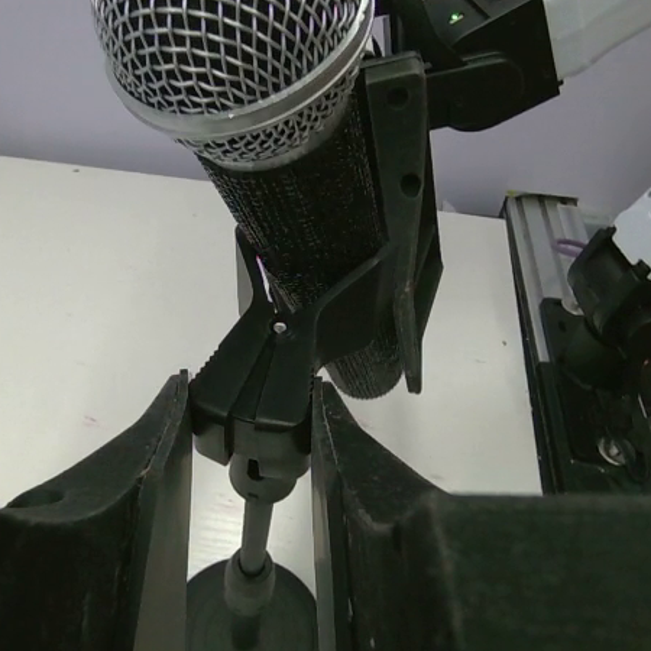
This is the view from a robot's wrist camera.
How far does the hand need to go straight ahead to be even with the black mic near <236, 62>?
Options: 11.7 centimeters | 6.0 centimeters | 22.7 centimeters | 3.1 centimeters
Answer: 3.1 centimeters
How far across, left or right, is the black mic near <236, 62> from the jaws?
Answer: left: 0.3 centimeters
